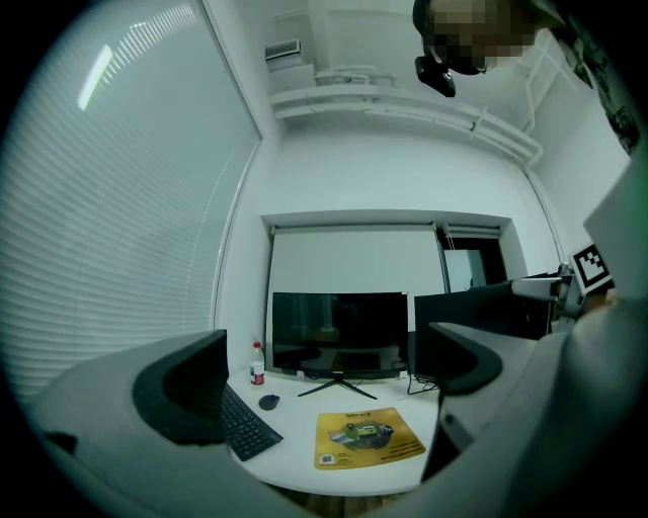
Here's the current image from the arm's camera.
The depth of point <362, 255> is 104.3 centimeters.
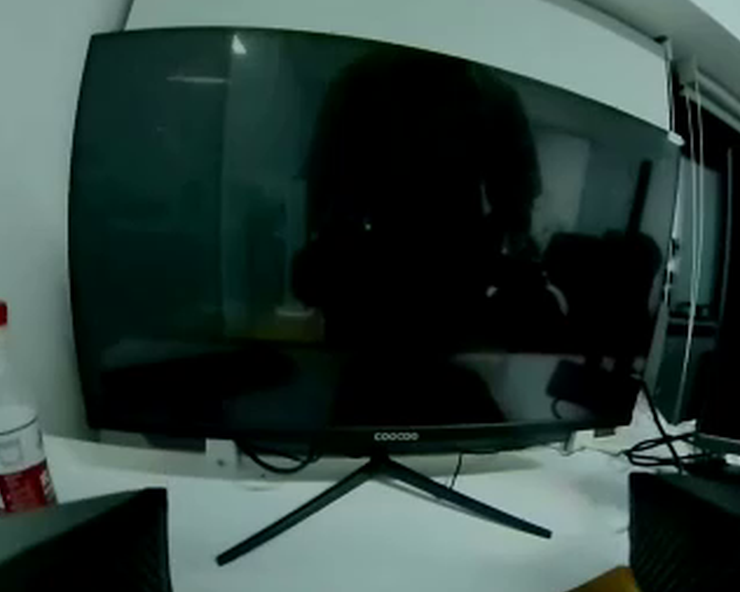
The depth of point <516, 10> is 61.8 centimeters.
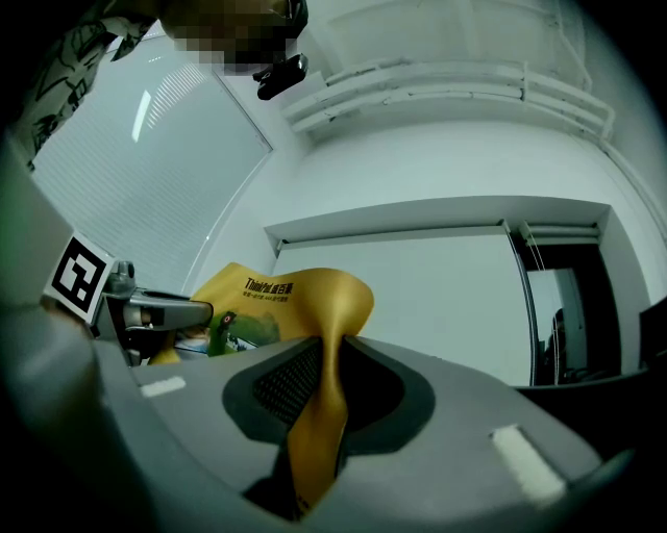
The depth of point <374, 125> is 119.9 centimeters.
